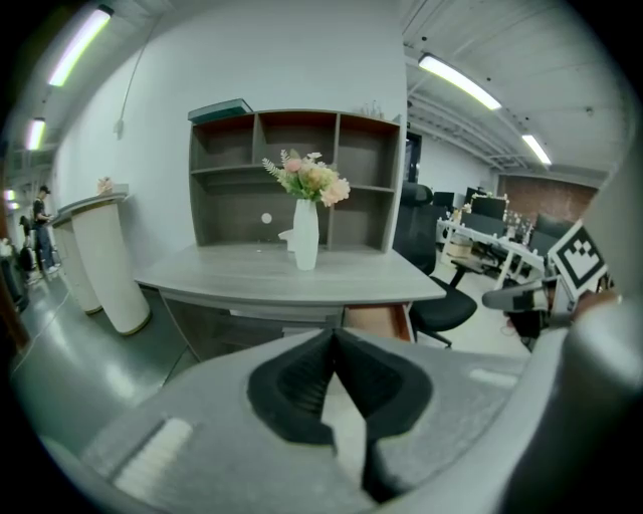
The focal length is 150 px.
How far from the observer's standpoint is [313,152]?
0.578 m

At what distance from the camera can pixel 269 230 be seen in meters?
0.704

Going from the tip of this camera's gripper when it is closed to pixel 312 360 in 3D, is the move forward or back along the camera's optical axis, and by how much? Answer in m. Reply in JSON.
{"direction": "back", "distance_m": 0.032}

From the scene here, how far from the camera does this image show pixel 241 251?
1.888 ft

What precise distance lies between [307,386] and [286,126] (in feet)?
2.602

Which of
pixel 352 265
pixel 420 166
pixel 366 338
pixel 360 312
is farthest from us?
pixel 420 166

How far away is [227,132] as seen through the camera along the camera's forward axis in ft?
1.671

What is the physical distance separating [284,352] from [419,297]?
383mm

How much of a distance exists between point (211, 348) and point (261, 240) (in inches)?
24.98

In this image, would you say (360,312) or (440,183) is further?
(440,183)

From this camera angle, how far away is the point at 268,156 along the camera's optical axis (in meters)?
0.569

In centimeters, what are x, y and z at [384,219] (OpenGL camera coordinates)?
(26.2, 16.0, -65.1)

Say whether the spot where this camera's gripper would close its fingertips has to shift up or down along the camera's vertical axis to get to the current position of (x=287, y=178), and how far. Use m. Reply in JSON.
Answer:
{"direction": "up", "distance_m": 0.247}

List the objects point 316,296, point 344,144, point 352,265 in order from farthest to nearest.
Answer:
1. point 344,144
2. point 352,265
3. point 316,296

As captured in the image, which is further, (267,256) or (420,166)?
(420,166)

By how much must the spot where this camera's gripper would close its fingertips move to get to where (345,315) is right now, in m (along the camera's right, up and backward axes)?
(0.045, -0.116, -0.291)

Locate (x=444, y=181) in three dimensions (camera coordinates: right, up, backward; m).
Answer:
(2.787, 1.738, -2.835)

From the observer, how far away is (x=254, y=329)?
2.259 ft

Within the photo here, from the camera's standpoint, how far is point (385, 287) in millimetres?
387

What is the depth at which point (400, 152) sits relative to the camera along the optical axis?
503 millimetres

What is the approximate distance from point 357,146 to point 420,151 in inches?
129.34

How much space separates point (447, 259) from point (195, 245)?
3.282 meters

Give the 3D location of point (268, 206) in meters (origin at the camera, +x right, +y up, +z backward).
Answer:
(-0.267, 0.227, -0.666)

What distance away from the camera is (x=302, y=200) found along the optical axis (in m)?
0.390

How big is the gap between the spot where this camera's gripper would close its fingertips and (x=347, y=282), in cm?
30.2

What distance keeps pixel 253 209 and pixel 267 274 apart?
0.405 m
